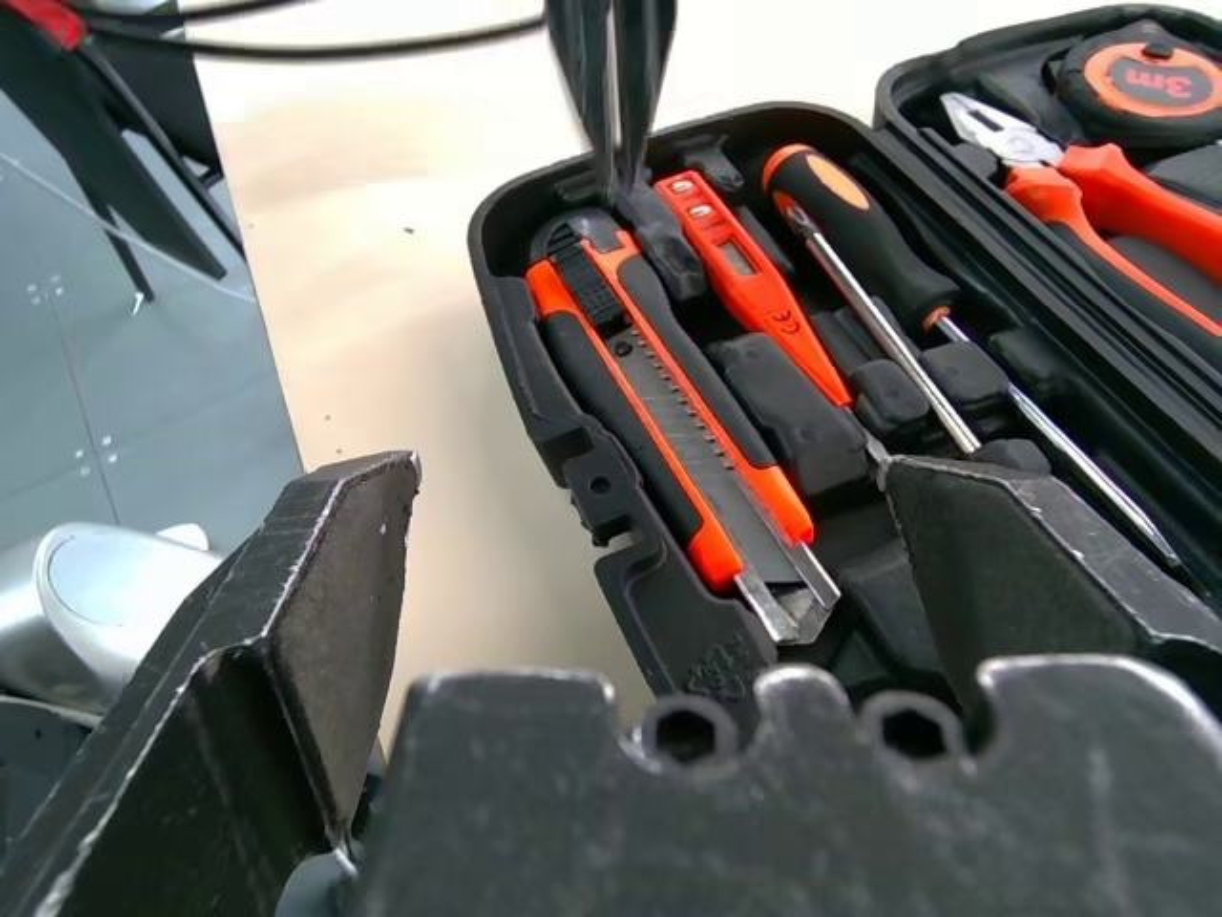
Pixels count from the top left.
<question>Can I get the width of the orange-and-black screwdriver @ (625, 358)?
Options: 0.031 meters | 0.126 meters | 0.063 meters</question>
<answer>0.031 meters</answer>
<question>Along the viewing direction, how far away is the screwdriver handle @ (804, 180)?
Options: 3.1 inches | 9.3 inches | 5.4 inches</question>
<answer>9.3 inches</answer>
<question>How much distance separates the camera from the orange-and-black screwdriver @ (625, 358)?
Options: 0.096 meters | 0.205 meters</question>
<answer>0.205 meters</answer>
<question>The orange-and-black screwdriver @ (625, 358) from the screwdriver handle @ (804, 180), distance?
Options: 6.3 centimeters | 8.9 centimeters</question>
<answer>8.9 centimeters</answer>
